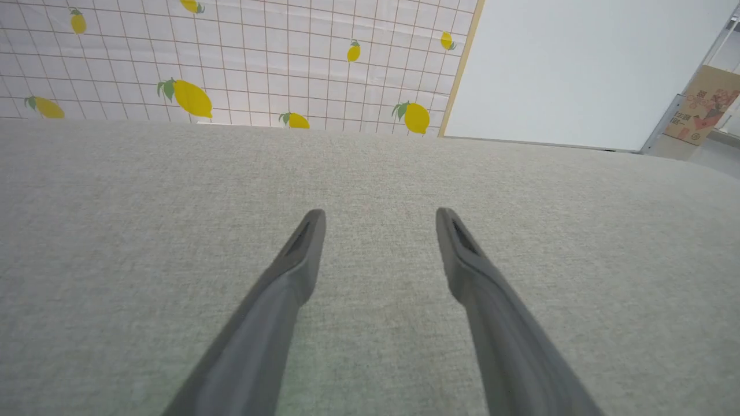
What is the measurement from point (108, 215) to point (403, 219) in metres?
0.162

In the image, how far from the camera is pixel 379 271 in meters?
0.138

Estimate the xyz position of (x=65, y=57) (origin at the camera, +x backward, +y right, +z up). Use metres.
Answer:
(-0.586, -0.662, 0.307)

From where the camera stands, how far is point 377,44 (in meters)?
0.686

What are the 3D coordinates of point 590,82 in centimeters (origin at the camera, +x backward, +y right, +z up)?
(-105.4, 85.5, 43.9)

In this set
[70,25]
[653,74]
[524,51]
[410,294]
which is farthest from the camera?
[653,74]

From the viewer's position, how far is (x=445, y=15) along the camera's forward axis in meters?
0.673

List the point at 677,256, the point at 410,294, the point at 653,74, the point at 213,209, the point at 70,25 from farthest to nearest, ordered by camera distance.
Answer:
the point at 653,74 > the point at 70,25 > the point at 677,256 > the point at 213,209 > the point at 410,294

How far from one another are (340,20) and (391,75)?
17.8 centimetres

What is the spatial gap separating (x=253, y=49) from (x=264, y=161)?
1.853ft

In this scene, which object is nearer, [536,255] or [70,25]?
[536,255]

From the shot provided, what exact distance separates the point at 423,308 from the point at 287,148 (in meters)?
0.175

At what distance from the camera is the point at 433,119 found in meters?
0.827

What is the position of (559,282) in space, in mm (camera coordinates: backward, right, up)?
(-149, 103, -46)

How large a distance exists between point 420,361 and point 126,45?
833mm

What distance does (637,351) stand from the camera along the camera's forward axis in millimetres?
121

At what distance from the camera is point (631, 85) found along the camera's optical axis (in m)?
1.091

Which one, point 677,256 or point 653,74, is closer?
point 677,256

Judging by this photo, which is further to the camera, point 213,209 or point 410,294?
point 213,209

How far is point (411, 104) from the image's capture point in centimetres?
79.0

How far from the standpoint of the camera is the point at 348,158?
0.782 ft

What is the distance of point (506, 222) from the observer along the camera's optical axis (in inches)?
7.30

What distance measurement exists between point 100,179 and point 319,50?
0.608 metres
